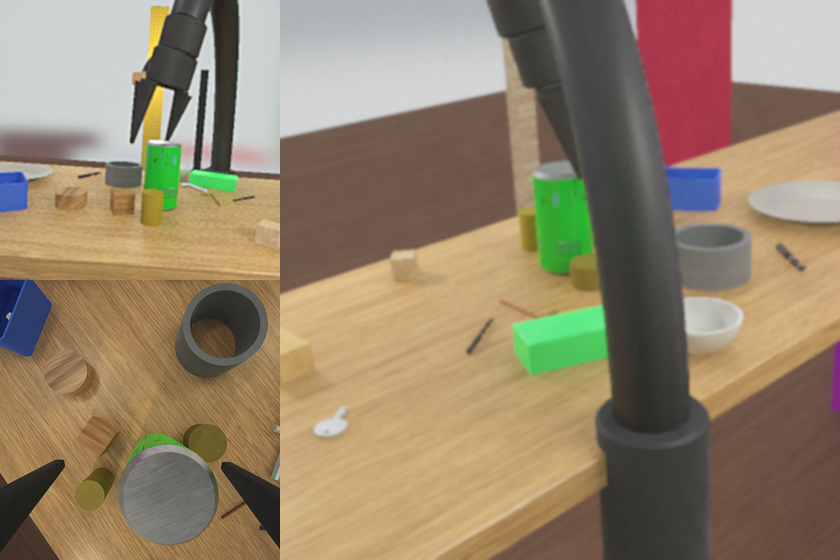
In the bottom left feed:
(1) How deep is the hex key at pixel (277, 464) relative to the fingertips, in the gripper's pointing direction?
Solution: Roughly 9.9 cm ahead of the tips.
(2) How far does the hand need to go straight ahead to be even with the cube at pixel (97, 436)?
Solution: About 8.4 cm along the axis.
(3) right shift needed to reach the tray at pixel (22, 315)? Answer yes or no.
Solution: No.
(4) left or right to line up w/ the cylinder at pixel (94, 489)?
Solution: Left, judging by the image.
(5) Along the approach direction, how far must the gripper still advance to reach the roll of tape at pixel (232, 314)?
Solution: About 13.4 cm.
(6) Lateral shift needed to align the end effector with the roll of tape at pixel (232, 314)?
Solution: It's 11.4 cm to the right.
